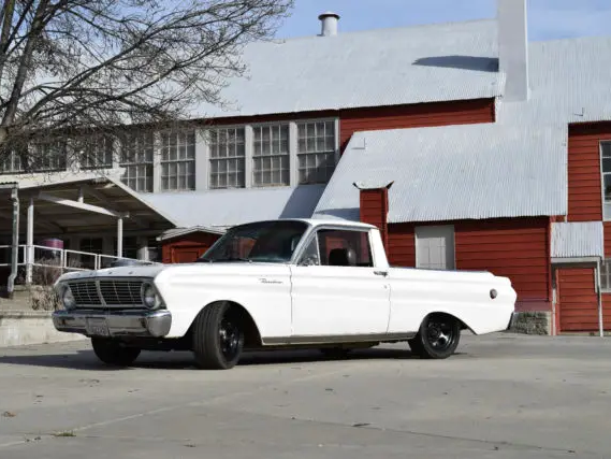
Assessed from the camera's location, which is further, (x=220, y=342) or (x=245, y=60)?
(x=245, y=60)

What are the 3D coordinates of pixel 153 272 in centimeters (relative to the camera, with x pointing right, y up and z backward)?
(-147, -41, -920)

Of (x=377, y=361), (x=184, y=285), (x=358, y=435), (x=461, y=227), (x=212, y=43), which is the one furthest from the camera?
(x=461, y=227)

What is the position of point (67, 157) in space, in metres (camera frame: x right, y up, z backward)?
(-4.49, 1.36, -18.00)

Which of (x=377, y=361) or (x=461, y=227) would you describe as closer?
(x=377, y=361)

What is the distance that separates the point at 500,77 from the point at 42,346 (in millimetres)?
17525

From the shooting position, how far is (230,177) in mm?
30064

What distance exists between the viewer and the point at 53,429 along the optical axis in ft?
19.2

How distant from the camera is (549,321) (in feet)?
76.2

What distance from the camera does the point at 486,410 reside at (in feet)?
22.2

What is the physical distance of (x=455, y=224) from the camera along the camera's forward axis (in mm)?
24352

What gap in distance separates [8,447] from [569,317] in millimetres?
22940

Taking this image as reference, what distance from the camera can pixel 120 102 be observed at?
17089 mm

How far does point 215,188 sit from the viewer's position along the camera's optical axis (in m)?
30.0

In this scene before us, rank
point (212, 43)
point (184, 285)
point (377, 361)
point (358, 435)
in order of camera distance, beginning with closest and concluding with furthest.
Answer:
point (358, 435), point (184, 285), point (377, 361), point (212, 43)

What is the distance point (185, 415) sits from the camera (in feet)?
21.0

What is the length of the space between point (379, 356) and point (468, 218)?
1246 cm

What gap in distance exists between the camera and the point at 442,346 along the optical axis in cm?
1149

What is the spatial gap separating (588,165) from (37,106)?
16221mm

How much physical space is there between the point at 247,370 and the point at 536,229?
15479 millimetres

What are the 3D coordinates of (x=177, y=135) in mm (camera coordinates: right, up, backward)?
(-2470, 1806, -18469)

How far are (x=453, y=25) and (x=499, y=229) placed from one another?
11.1 m

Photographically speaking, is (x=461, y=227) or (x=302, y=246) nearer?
(x=302, y=246)
